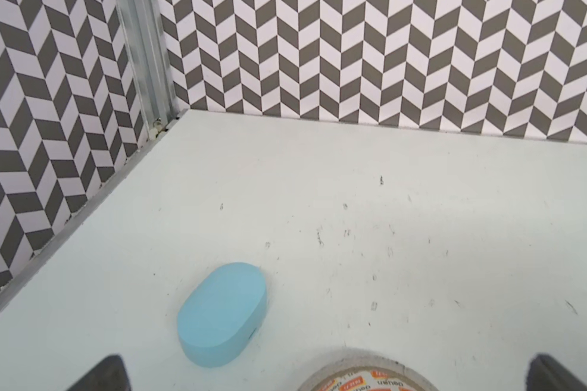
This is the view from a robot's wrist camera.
### Could you estimate how far the pale blue case at (222, 306) is from the fingertips of the gripper?
I'd put it at 16.3 cm.

### Does aligning the hand with the tape roll at (378, 377) involve moving right?
Yes

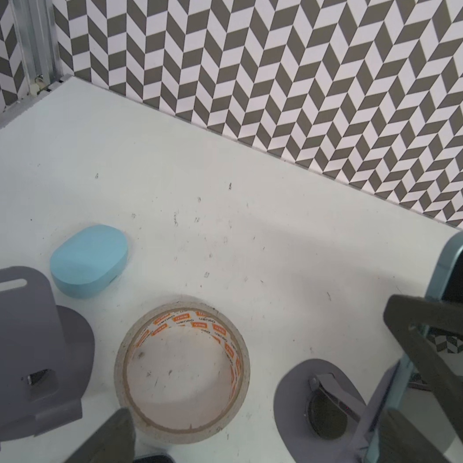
### Could you estimate how far the earbud case at (88, 261) is from the fingertips of the gripper?
I'd put it at 19.0 cm.

### Does aligning the hand with the phone stand at (299, 400) involve moving right?
Yes

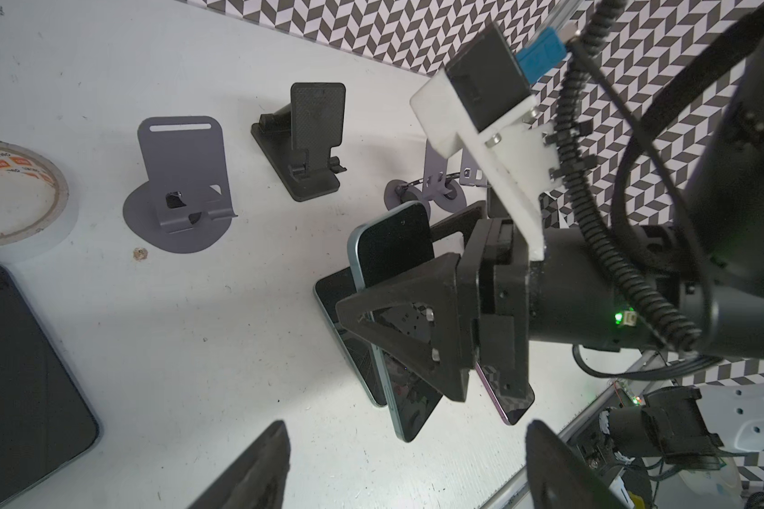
### Could you estimate how far the dark-screened phone at (392, 247) is from the fingertips of the gripper?
I'd put it at 10.0 cm.

